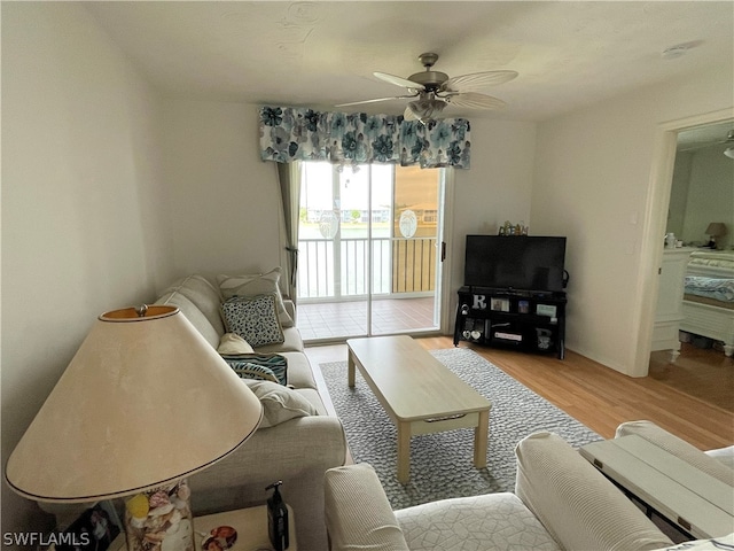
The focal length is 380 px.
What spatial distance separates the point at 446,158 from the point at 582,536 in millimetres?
3519

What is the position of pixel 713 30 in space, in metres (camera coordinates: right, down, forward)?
(1.86, -1.32, 2.04)

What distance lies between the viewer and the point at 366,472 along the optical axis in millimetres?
1196

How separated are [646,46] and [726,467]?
2.25 metres

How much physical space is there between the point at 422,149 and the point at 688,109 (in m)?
2.11

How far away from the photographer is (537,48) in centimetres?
227

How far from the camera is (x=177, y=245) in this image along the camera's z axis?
3.56m

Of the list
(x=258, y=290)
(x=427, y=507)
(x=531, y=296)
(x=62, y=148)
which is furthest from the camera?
(x=531, y=296)

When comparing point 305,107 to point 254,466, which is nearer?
point 254,466

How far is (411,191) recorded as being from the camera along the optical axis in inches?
193

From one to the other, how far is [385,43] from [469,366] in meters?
2.67

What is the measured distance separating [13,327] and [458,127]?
3836 mm

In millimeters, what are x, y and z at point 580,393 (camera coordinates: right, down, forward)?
(1690, 929, 2996)

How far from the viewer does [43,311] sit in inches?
52.5

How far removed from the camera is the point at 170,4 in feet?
5.80

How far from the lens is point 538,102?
3447 mm

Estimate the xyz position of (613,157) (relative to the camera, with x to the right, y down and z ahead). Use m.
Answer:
(2.17, -1.04, 3.35)

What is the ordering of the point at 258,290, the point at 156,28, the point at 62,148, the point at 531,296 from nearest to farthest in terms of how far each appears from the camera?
1. the point at 62,148
2. the point at 156,28
3. the point at 258,290
4. the point at 531,296

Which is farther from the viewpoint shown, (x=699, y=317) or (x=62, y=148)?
(x=699, y=317)

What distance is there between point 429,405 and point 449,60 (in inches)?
84.4

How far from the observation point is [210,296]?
9.27 feet

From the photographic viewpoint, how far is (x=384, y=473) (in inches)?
81.5

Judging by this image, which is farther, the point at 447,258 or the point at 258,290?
the point at 447,258
